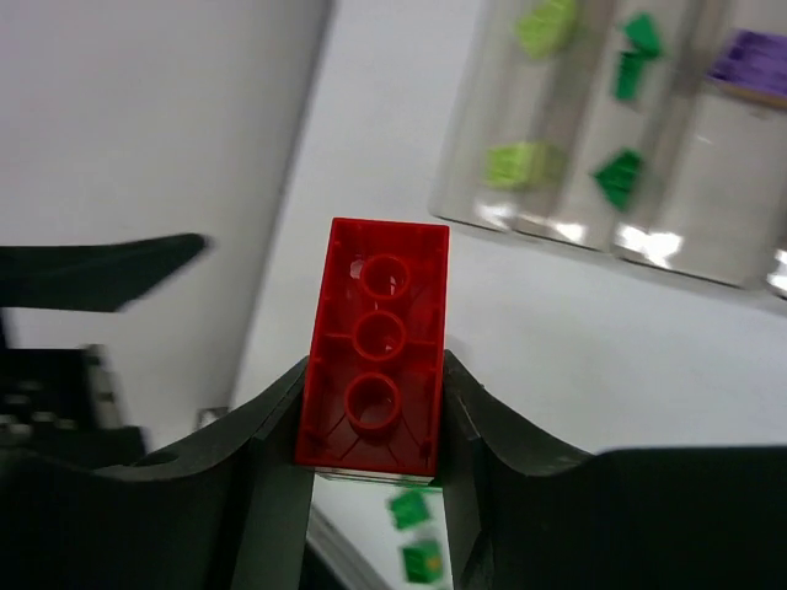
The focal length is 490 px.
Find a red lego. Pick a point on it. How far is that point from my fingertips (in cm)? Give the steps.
Where the fingertips would meet: at (378, 361), depth ≈ 14.9 cm
Red lego: at (373, 396), depth ≈ 11.8 cm
Forward = object depth - fingertip depth = 11.8 - 14.9 = -3.1 cm
Right of the fingertips ≈ 0.0 cm
Down from the fingertips ≈ 0.4 cm
Total distance = sqrt(forward^2 + right^2 + down^2) = sqrt((-3.1)^2 + 0.0^2 + 0.4^2) = 3.1 cm
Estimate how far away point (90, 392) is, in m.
0.237
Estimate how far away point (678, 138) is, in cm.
33.5
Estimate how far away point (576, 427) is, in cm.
36.9
